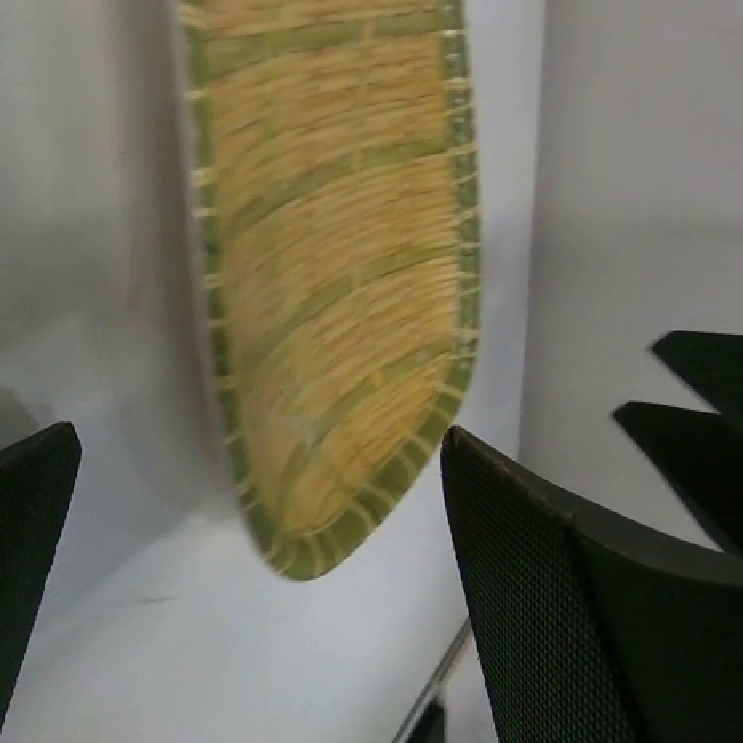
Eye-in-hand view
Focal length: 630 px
Question: how far do I still have to push forward to be even with the woven plate seen at (335, 189)
Tell me briefly.
Answer: Roughly 10 centimetres.

Question: Is the woven plate seen at (335, 189) to your left, gripper-wise?
Answer: no

